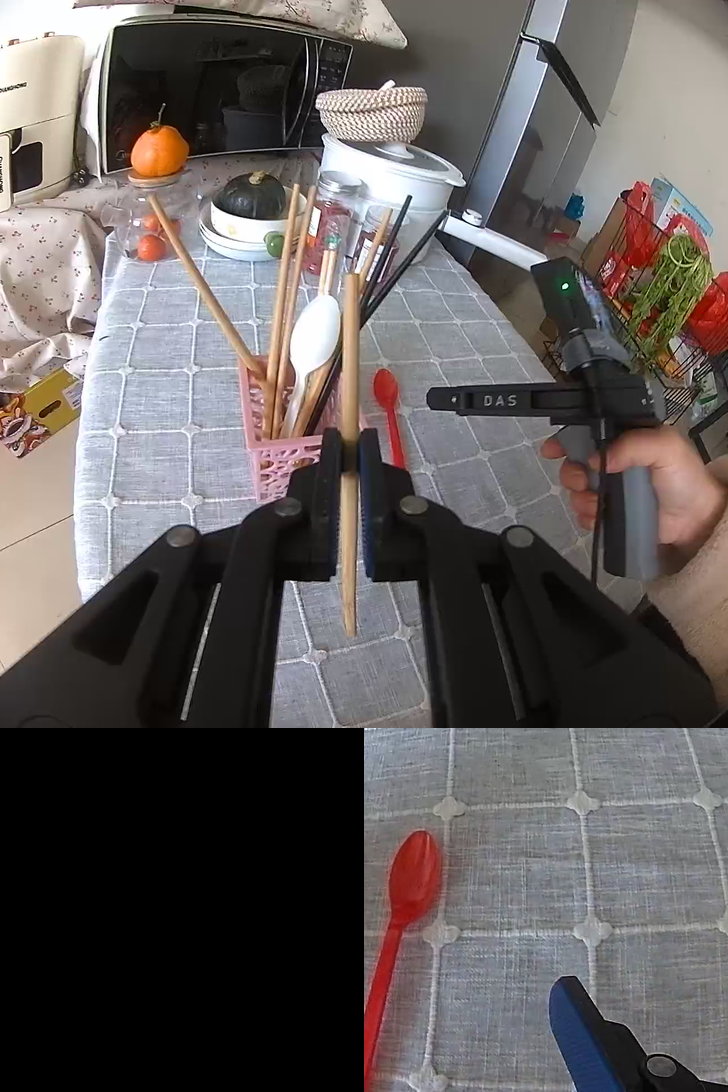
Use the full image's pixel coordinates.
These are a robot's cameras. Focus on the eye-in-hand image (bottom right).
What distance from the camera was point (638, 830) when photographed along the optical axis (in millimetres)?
215

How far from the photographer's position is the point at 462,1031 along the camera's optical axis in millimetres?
184

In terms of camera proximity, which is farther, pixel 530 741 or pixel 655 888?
pixel 530 741

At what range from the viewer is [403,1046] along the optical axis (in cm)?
18.0

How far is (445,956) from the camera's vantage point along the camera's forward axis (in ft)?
0.638

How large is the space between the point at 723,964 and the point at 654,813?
86mm

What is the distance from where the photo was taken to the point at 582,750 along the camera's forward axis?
9.11 inches

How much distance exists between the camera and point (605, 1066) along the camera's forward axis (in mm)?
85

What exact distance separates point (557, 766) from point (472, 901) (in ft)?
0.299

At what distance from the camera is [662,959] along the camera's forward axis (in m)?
0.194

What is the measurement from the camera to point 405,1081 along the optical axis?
17.4cm

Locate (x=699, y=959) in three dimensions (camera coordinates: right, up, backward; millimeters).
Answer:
(75, -24, -192)

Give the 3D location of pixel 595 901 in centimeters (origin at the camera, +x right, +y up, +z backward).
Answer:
(2.4, 0.4, -20.3)

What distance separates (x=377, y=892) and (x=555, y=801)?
107 millimetres

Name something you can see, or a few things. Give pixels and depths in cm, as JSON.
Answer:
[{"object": "red spoon", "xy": [380, 976], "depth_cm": 18.4}]

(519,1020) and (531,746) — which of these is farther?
(531,746)

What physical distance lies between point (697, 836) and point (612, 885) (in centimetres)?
5.6

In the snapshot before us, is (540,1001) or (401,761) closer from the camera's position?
(540,1001)
